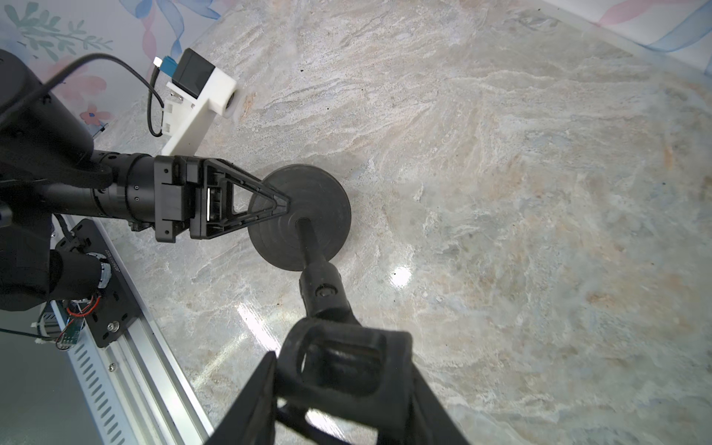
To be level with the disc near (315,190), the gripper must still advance 0.182 metres.
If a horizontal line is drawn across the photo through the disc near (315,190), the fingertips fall below it.
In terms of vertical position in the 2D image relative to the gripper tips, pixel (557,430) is further down.
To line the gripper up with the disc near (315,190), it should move 0.028 metres left and 0.000 metres up.
